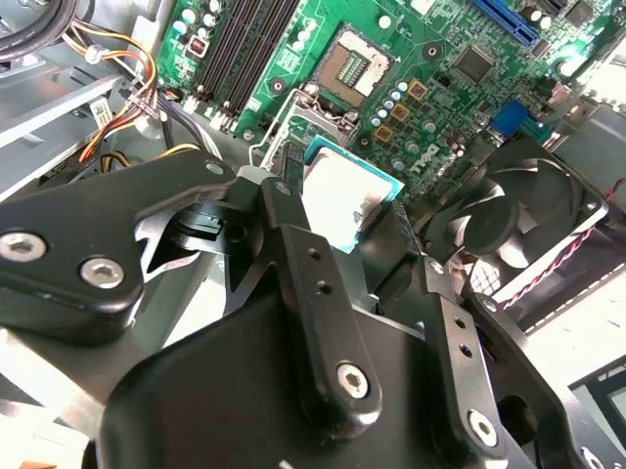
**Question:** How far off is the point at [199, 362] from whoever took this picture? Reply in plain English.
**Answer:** The camera is separated from the point at [199, 362] by 62 mm.

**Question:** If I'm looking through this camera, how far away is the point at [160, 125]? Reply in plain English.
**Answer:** The scene depth at the point at [160, 125] is 301 mm.

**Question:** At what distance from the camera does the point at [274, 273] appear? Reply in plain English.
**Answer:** The camera's distance to the point at [274, 273] comes out to 91 mm.

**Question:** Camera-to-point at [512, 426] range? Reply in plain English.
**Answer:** Seen from the camera, the point at [512, 426] lies at a depth of 98 mm.

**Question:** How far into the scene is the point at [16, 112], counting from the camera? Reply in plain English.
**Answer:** In this image, the depth of the point at [16, 112] is roughly 185 mm.

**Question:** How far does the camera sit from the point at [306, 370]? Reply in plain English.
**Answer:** The point at [306, 370] appears at a camera distance of 65 mm.

